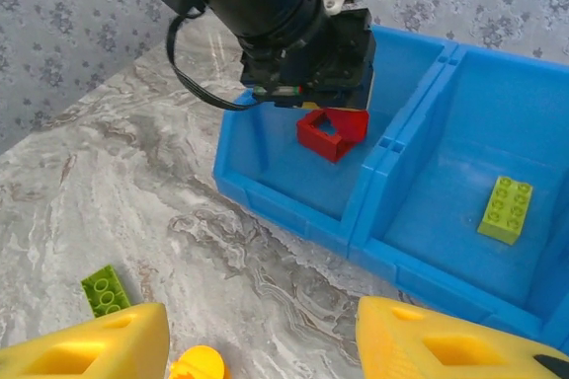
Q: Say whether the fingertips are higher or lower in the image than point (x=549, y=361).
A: Higher
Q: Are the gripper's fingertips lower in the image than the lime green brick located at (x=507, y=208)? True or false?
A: True
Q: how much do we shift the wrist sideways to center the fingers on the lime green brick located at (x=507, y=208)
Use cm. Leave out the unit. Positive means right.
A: 23.5
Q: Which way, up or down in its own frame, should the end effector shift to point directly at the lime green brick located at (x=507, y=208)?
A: down
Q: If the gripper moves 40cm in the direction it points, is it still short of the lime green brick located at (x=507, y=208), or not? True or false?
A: False
